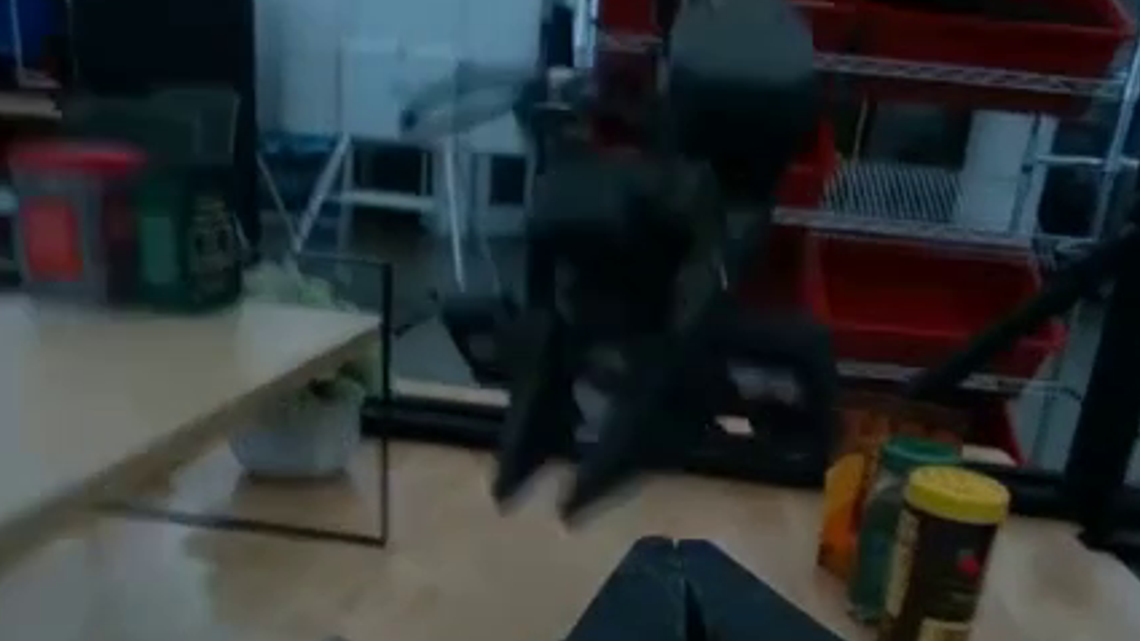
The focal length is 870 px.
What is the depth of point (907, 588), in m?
0.46
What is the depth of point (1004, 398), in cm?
202.3
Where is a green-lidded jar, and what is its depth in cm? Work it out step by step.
Position in the image: (910, 451)
Edge pixels: (848, 596), (928, 442)
Span in the image = √((928 − 848)² + (596 − 442)²) = 174 px
Actual span ≈ 10.6 cm
Depth = focal length × actual span / span in the image = 870 × 10.6 / 174 = 53.0 cm
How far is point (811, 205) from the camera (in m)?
1.93
